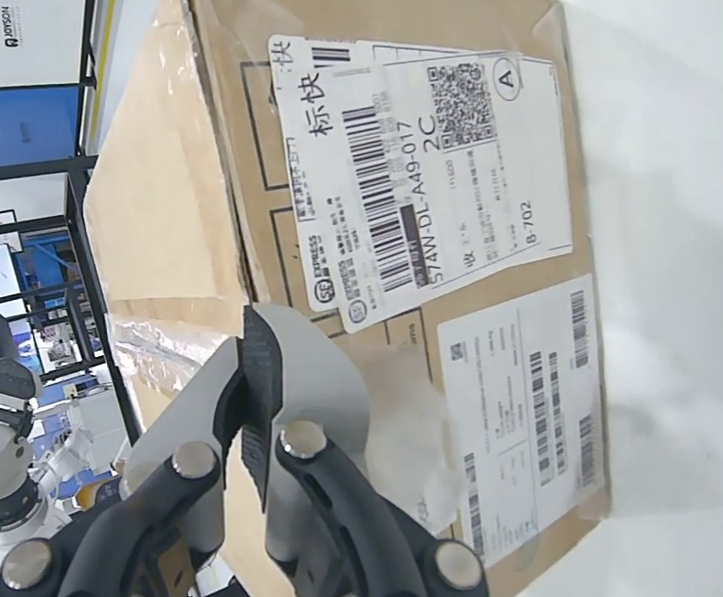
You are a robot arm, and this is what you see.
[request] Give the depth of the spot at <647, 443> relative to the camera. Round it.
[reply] Its depth is about 9in.
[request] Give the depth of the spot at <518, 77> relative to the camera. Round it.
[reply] Roughly 7in.
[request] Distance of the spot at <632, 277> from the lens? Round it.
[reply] About 8in from the camera.
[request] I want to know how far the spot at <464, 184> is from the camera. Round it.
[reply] I'd say 7in.
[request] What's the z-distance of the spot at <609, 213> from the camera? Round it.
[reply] Estimated at 8in.
